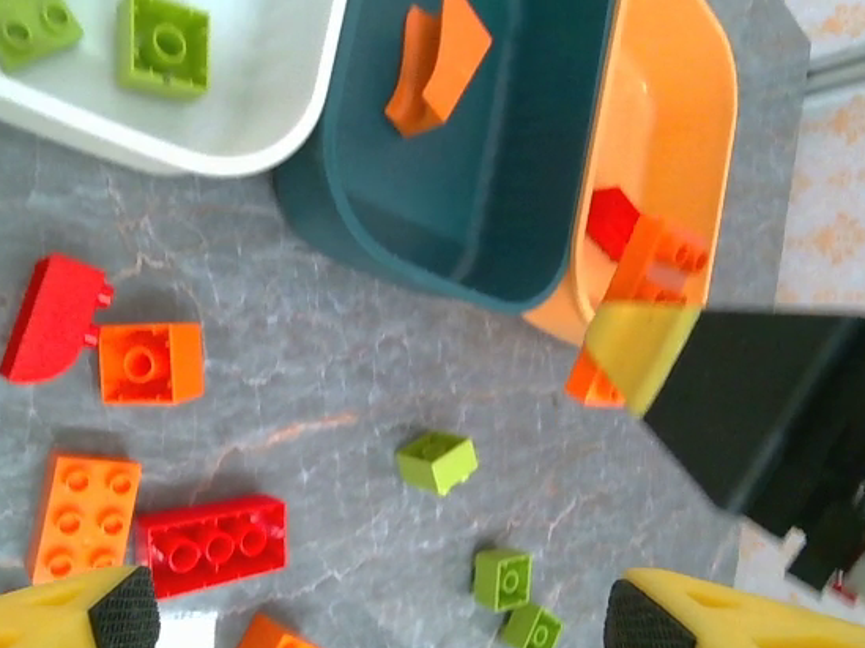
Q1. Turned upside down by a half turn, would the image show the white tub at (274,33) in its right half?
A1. yes

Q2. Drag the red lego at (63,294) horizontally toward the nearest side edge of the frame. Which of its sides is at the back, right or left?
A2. right

